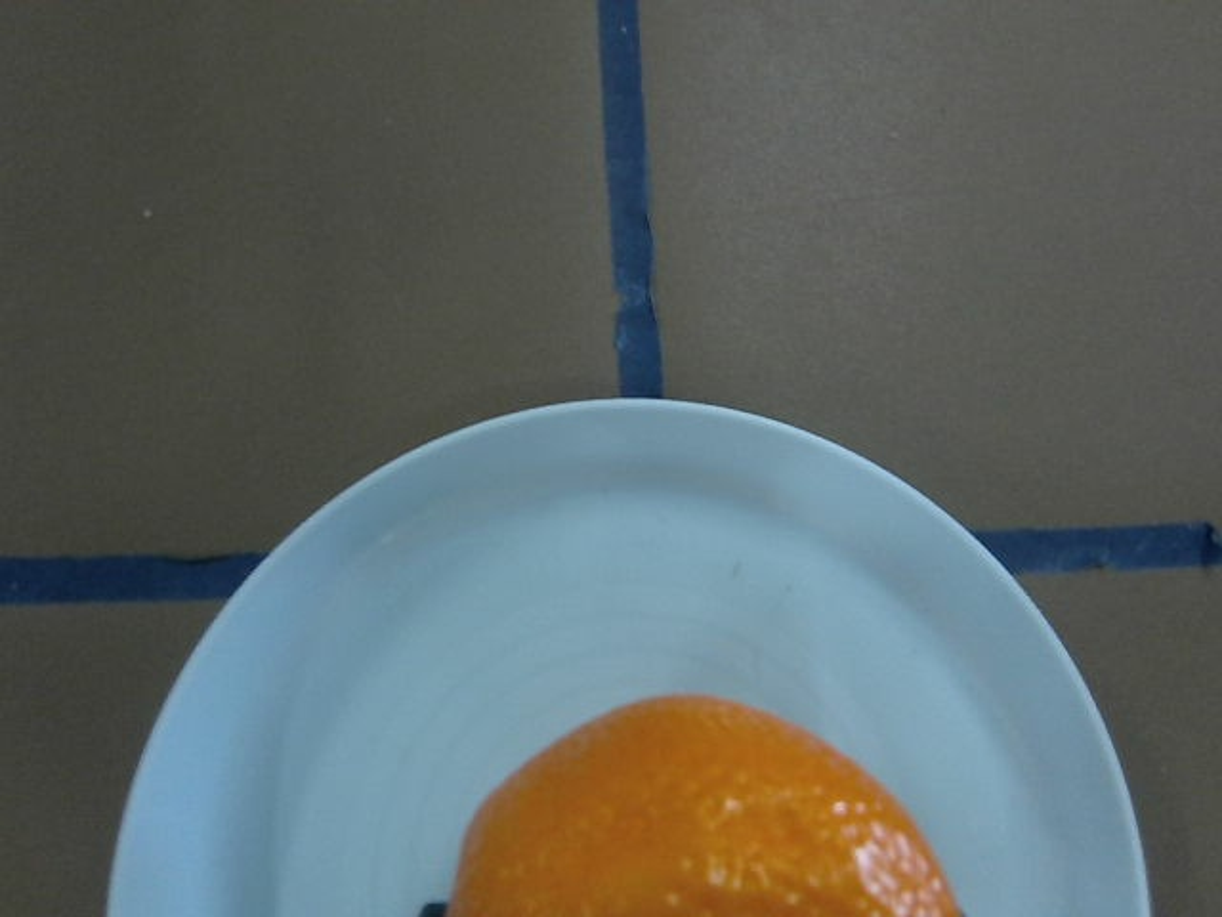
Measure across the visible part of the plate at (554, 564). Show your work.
Actual size ≈ 17.0 cm
Edge pixels: (191, 658), (1068, 658)
Size in pixels = 1068 - 191 = 877 px
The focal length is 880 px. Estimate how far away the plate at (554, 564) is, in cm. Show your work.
Distance = focal length × actual size / size in pixels = 880 × 17.0 / 877 = 17.1 cm
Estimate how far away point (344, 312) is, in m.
0.20
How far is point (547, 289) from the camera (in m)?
0.20
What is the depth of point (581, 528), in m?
0.19
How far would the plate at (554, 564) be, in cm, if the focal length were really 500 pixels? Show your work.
Distance = focal length × actual size / size in pixels = 500 × 17.0 / 877 = 9.7 cm
